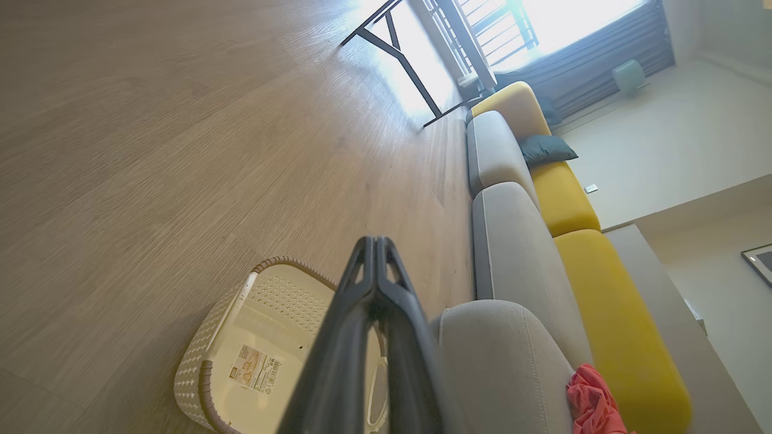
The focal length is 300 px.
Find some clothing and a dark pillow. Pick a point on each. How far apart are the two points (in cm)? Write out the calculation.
Clothing: pixel (594, 401), depth: about 57.2 cm
Dark pillow: pixel (546, 149), depth: about 251.6 cm
Offset across the image: about 132.9 cm
Depth offset = 251.6 - 57.2 = 194.4 cm
Distance = sqrt(offset across the image^2 + depth offset^2) = sqrt(132.9^2 + 194.4^2) = 235.5 cm
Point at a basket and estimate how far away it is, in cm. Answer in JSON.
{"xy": [210, 361], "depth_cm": 31.3}
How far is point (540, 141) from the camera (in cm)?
260.9
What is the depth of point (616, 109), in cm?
292.7
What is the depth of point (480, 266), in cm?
143.9
